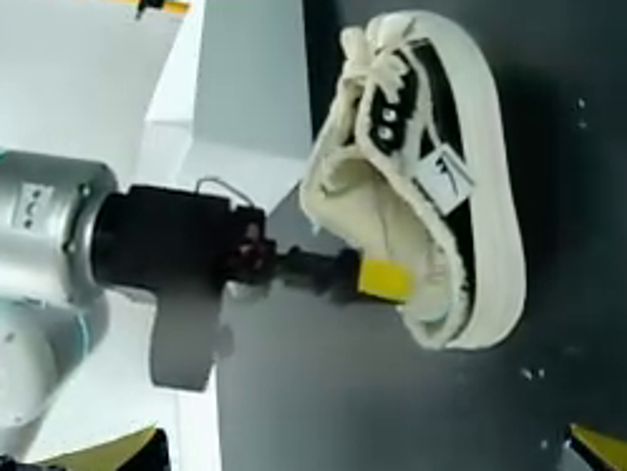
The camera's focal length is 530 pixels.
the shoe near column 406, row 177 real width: 13.5 centimeters.
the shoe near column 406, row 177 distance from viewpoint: 29.8 centimeters.
